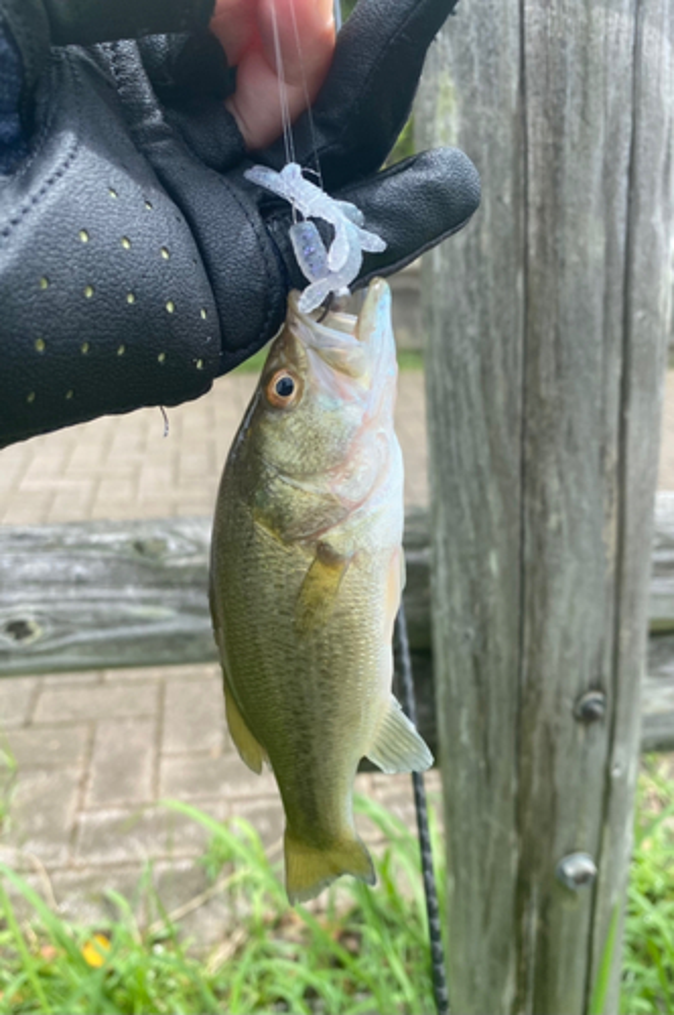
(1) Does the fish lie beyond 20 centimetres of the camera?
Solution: Yes.
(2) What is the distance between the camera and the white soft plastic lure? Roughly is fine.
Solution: 29 centimetres.
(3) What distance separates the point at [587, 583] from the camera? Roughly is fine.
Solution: 42 centimetres.
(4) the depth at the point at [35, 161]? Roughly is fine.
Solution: 27 centimetres.
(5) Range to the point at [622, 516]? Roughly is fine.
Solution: 41 centimetres.
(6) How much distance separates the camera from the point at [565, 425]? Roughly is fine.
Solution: 40 centimetres.
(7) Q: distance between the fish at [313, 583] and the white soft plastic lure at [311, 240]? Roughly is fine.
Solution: 9 centimetres.
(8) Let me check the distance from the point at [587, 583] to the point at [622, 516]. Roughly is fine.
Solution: 3 centimetres.
